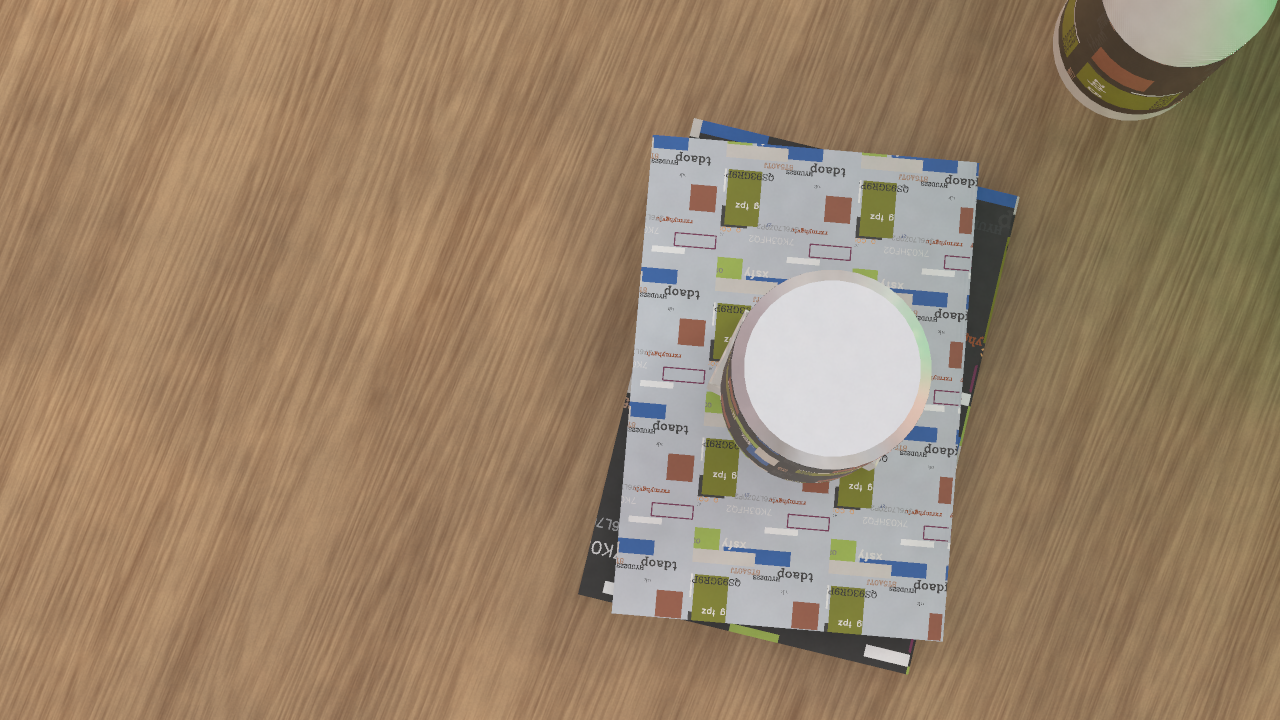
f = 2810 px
the surface at x=916, y=207 depth estimate	1079 mm.
sensor-to-can @ x=825, y=376 distance	920 mm.
the surface at x=916, y=207 to the book @ x=682, y=446 dist	129 mm.
the surface at x=985, y=240 depth	1087 mm.
the book @ x=682, y=446 distance from lens	1071 mm.
the surface at x=883, y=237 depth value	1078 mm.
